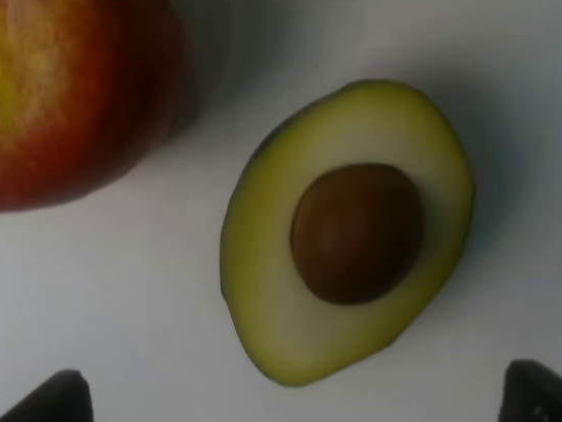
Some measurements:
<question>What distance is the avocado at pixel [352, 228] from the camera at?</question>
<answer>15.4cm</answer>
<question>Tell the distance of the fingers tips to the apple at pixel [47, 88].</question>
<answer>8.3cm</answer>
<question>Before approaching the avocado at pixel [352, 228], how far must I move horizontally and vertically to be lined up?</question>
<answer>right by 1.6cm; up by 1.8cm</answer>
